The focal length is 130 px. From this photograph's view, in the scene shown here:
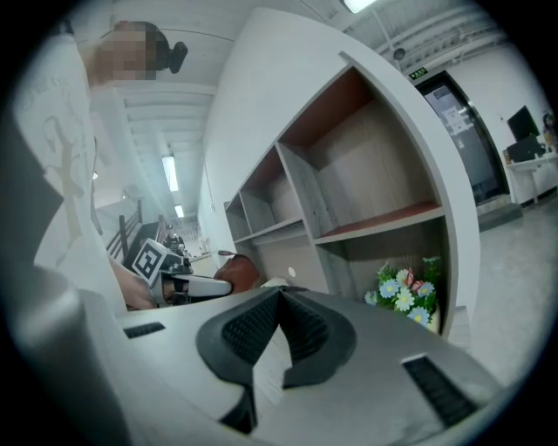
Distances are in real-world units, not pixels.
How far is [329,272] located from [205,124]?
245.2 centimetres

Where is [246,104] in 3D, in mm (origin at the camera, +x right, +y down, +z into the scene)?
(-203, -721, 646)

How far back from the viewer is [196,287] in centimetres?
18.8

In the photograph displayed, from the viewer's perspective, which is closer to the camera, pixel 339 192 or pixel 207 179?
pixel 339 192

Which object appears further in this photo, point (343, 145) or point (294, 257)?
point (294, 257)

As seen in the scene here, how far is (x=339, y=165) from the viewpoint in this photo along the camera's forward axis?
0.339 meters

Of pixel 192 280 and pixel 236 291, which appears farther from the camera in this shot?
pixel 236 291

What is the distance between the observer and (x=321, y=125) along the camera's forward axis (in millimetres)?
300

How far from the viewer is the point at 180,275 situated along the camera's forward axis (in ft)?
0.616

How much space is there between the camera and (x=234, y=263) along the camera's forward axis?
251 millimetres

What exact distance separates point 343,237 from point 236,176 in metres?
0.897

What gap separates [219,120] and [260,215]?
1.226 m

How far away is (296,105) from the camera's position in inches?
15.32

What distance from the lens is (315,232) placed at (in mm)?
313

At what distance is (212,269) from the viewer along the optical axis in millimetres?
1536

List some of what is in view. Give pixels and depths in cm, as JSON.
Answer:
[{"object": "brown cloth", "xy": [237, 274], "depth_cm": 23.2}]

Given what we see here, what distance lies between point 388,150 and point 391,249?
243mm

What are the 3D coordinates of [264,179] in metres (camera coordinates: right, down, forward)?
(-0.063, -0.174, 0.553)
